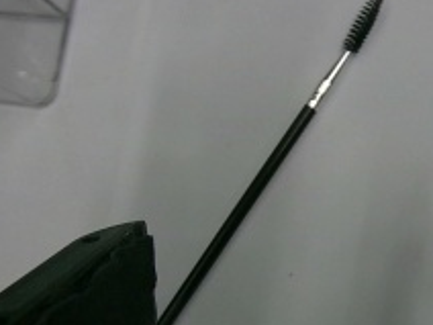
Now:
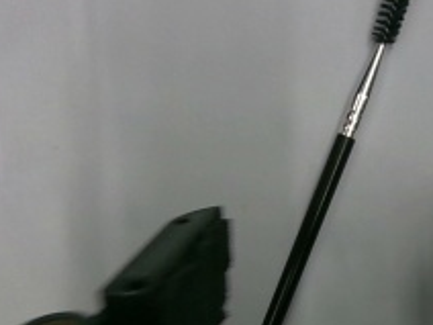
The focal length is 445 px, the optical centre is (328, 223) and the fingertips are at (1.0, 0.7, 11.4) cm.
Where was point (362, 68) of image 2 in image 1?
[331, 65]
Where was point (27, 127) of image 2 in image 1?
[91, 61]
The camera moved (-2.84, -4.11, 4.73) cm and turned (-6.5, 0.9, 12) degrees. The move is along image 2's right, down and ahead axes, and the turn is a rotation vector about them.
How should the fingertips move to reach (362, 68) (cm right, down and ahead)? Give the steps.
Same point in image 1: (331, 65)
Lens distortion: small
Without the rotation = (331, 65) rotated by (6.5, -0.9, -12) degrees = (284, 10)
Disparity in x = 284 - 362 = -78 px
Pixels from centre = 284 - 328 = -44 px
Depth = (focal length × move right - pixels from centre × move ahead) / disparity = (445 × (-2.84) - (-44) × 4.73) / (-78) = (-1263.8 - (-208.12)) / (-78) = -1055.68 / (-78) = 13.5 cm
Right of the camera = (x - centre x) × depth / focal length = (362 - 328) × 13.5 / 445 = 1.0 cm
Down from the camera = (y - centre y) × depth / focal length = (68 - 223) × 13.5 / 445 = -4.7 cm
From the fingertips = (right, down, depth) - fingertips = (1.0, -4.7, 13.5) - (1.0, 0.7, 11.4) = (0.0, -5.4, 2.1) cm
Would the fingertips close on that exact spot? no
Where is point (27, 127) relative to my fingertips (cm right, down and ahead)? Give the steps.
Same point in image 1: (91, 61)
Lens distortion: small
Without the rotation = (91, 61) rotated by (6.5, -0.9, -12) degrees = (36, 57)
Disparity in y = 57 - 127 = -70 px
Pixels from centre = 57 - 223 = -166 px
Depth = (focal length × move down - pixels from centre × move ahead) / disparity = (445 × (-4.11) - (-166) × 4.73) / (-70) = (-1828.95 - (-785.18)) / (-70) = -1043.77 / (-70) = 14.9 cm
Right of the camera = (x - centre x) × depth / focal length = (27 - 328) × 14.9 / 445 = -10.1 cm
Down from the camera = (y - centre y) × depth / focal length = (127 - 223) × 14.9 / 445 = -3.2 cm
From the fingertips = (right, down, depth) - fingertips = (-10.1, -3.2, 14.9) - (1.0, 0.7, 11.4) = (-11.1, -3.9, 3.5) cm
Would the fingertips close on that exact spot? no
